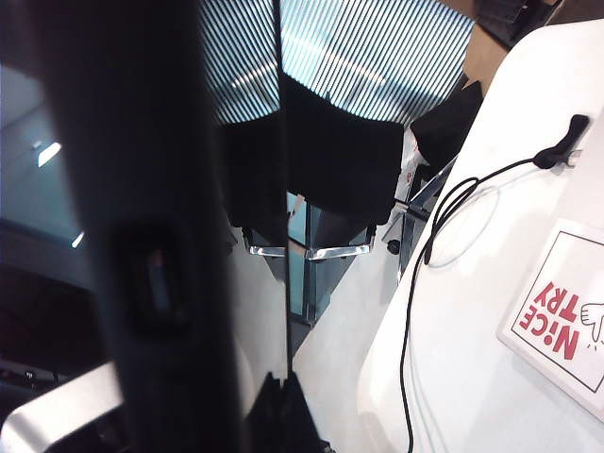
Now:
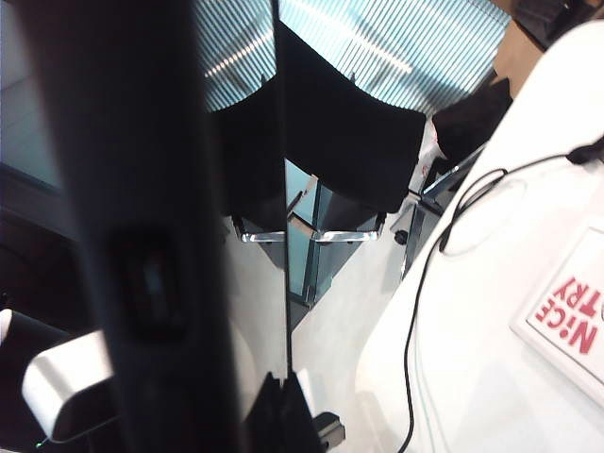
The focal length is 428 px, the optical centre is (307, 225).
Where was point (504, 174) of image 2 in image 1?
[476, 182]
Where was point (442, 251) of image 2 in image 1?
[427, 263]
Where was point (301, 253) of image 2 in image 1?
[297, 272]
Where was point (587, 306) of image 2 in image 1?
[567, 310]
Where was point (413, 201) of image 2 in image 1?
[401, 210]
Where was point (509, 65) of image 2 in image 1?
[478, 68]
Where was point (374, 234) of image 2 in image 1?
[366, 247]
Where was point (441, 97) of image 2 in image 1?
[416, 106]
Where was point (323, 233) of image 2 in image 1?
[315, 251]
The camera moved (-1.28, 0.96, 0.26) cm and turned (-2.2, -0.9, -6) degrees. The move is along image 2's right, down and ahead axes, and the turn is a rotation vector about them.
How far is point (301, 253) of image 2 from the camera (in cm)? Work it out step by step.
In image 1: (297, 272)
Lens distortion: small
Corrected for the turn = (297, 272) rotated by (2.2, 0.9, 6) degrees = (300, 255)
Disparity in y = 255 - 253 = 2 px, too small to triangulate
Depth by eye ≈ 300.8 cm
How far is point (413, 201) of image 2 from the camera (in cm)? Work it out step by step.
In image 1: (401, 210)
Lens distortion: small
Corrected for the turn = (401, 210) rotated by (2.2, 0.9, 6) degrees = (410, 204)
Disparity in x = 410 - 413 = -3 px, too small to triangulate
Depth by eye ≈ 176.1 cm
